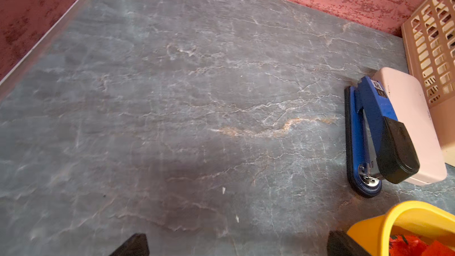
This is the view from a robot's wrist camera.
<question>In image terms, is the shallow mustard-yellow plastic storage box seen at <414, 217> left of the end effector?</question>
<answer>no</answer>
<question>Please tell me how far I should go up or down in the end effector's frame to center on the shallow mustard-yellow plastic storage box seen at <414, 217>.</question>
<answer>0.051 m down</answer>
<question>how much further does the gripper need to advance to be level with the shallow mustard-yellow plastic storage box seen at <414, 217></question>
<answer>0.056 m</answer>
